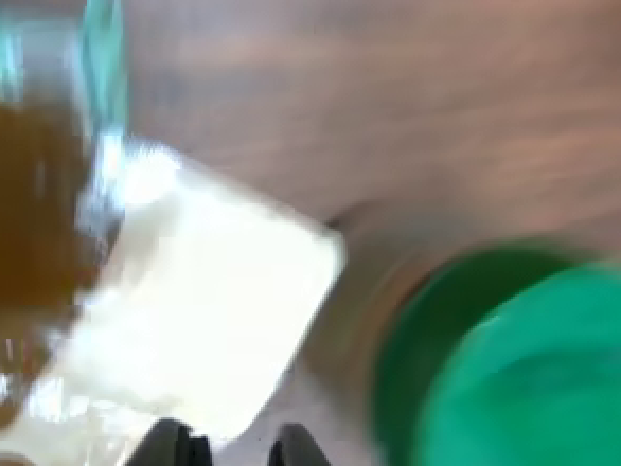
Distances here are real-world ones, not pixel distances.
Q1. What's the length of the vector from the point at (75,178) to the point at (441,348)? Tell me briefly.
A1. roughly 7.2 cm

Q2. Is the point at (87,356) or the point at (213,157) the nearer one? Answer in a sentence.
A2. The point at (87,356) sits closer.

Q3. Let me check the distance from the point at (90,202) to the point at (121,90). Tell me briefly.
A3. Somewhere around 5.6 cm.

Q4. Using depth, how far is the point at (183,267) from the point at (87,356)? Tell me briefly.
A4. Roughly 2.4 cm.

